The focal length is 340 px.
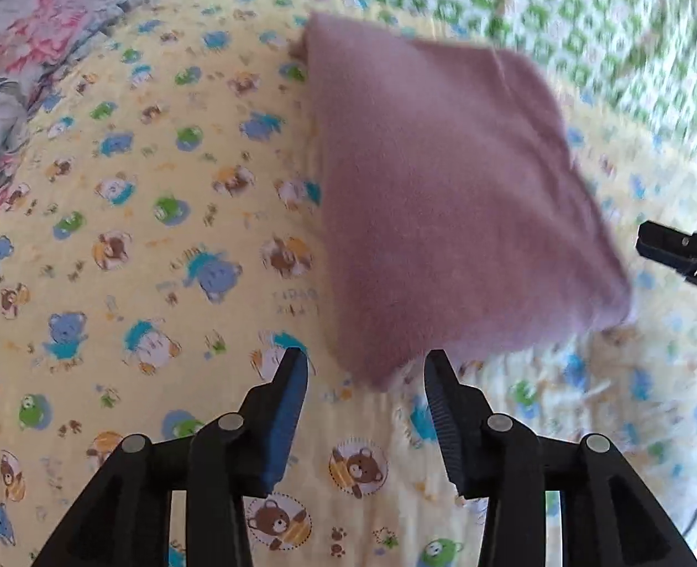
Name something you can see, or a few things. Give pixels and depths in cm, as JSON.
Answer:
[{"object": "yellow bear-print blanket", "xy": [123, 229], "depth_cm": 19.2}, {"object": "folded mauve fleece garment", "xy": [449, 186], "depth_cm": 17.5}]

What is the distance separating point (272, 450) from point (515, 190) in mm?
194

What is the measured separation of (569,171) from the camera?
0.228m

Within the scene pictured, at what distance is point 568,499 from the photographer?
0.182ft

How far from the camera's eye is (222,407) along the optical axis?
0.159m

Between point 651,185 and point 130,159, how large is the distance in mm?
620

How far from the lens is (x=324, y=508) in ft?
0.466

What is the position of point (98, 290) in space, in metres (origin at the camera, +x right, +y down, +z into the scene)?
(-0.156, 0.006, 0.170)

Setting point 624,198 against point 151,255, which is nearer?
point 151,255

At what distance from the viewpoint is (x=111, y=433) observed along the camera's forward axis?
0.136 meters

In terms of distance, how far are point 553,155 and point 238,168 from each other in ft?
0.828

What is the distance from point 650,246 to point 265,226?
0.271 m

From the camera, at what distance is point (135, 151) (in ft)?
0.721

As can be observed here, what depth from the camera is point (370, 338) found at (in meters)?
0.158

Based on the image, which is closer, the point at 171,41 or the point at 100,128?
the point at 100,128

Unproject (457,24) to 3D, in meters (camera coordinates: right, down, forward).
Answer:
(0.145, -0.355, 0.348)

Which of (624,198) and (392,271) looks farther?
(624,198)

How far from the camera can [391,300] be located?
0.524 ft
